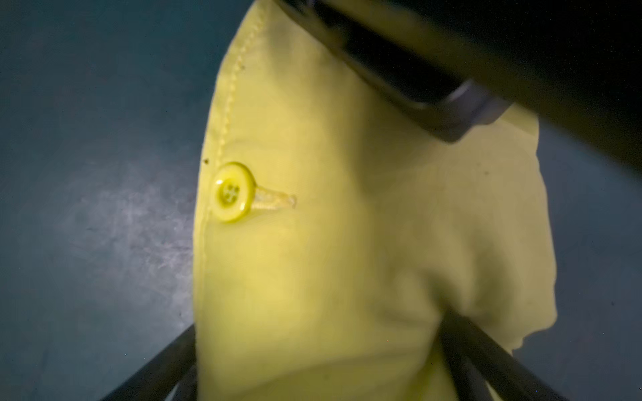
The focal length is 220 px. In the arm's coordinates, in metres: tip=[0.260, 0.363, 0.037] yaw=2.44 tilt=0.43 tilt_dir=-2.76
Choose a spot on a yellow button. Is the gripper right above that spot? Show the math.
Yellow button: pixel (235, 184)
Where the gripper would land: (314, 292)
Error right in the picture ≈ -0.034 m
Error up in the picture ≈ 0.056 m
Picture right, in the arm's axes = (cos(yaw), sin(yaw)) = (cos(2.44), sin(2.44)) = (-0.764, 0.645)
Picture up, in the arm's axes = (-sin(yaw), cos(yaw)) = (-0.645, -0.764)
Move = error right * picture right + error up * picture up = -0.034 * (-0.764, 0.645) + 0.056 * (-0.645, -0.764) = (-0.010, -0.065) m
Goal = tip + move = (0.260, 0.363) + (-0.010, -0.065) = (0.250, 0.298) m
Distance to move = sqrt((-0.010)^2 + (-0.065)^2) = 0.066 m
Lined up (within 0.02 m)? 0.066 >= 0.02, so no
